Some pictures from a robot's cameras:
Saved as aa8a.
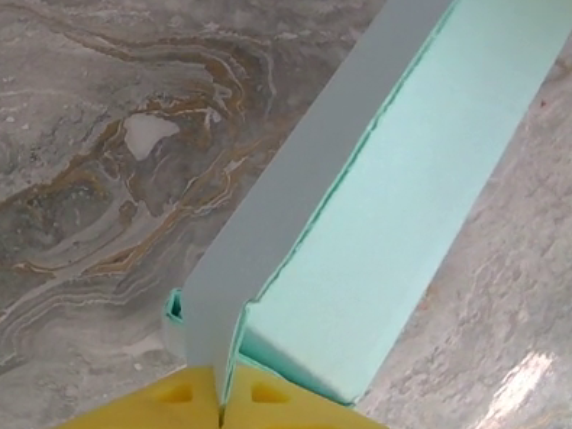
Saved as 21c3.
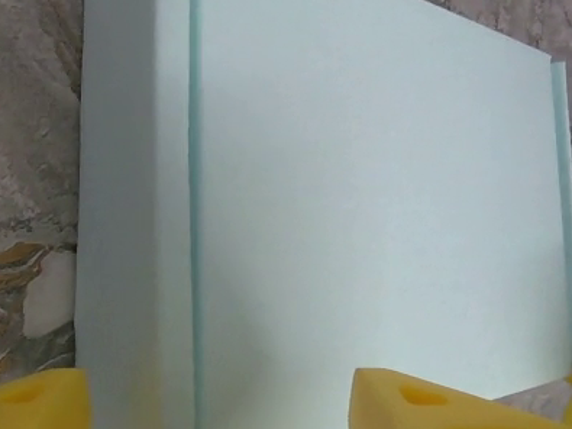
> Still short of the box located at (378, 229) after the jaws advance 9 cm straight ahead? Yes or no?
no
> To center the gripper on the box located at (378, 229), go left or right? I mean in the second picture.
right
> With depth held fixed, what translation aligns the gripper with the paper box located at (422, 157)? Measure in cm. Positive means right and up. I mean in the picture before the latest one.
[+4.4, +2.4]
